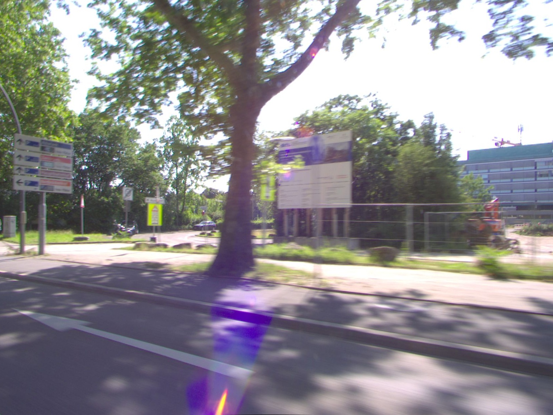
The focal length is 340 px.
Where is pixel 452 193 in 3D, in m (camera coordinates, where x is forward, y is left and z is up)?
(20.31, -10.38, 0.79)

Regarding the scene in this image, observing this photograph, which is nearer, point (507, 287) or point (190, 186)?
point (507, 287)

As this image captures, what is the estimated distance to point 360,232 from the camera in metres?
21.0

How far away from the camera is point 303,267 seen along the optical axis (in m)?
9.95

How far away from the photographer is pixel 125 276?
27.8 feet

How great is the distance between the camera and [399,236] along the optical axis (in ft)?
62.9

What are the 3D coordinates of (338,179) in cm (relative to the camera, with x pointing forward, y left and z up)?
(1992, -359, 156)

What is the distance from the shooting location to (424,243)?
18.5 m

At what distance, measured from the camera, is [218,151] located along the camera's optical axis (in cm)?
1004

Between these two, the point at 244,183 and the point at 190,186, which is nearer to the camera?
the point at 244,183

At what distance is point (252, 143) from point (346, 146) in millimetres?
11973

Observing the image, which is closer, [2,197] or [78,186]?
[2,197]

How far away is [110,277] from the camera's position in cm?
838

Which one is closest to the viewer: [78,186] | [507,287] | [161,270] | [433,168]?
[507,287]

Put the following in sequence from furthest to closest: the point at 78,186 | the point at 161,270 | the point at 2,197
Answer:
the point at 78,186, the point at 2,197, the point at 161,270

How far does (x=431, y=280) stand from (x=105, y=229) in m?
33.5

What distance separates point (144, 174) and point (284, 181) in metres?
25.4

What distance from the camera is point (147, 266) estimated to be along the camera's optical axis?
9993 mm

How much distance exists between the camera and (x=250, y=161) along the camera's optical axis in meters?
8.84

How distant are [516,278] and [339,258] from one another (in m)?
4.53

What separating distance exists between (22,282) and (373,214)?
21.4 metres

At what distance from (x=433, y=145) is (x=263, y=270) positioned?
68.8 ft

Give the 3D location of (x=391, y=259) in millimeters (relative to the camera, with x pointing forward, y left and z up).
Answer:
(10485, -3539, -1524)
